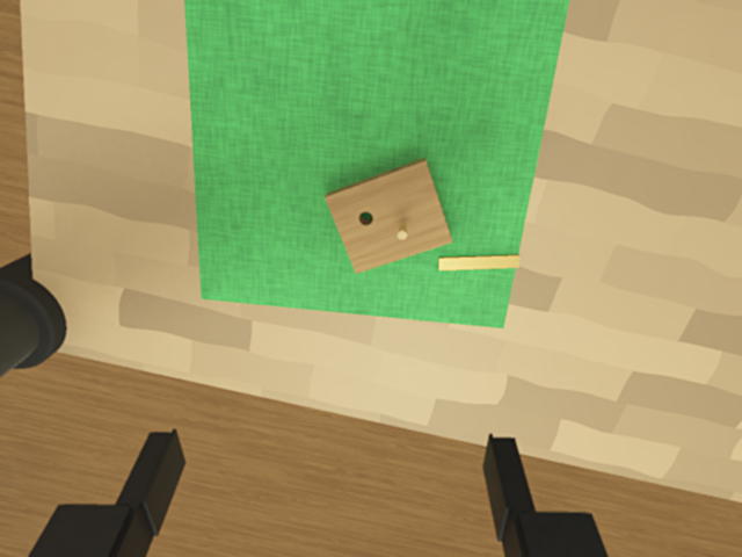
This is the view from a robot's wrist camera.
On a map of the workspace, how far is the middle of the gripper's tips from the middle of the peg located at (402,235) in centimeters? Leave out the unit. 2.8
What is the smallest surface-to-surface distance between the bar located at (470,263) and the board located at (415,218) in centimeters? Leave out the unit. 1.4
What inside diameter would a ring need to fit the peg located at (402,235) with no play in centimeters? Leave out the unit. 0.7
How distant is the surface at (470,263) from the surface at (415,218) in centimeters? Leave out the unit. 6.2
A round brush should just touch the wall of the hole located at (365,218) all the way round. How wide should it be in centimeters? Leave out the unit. 1.1
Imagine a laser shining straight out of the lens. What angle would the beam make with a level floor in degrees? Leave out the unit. 67
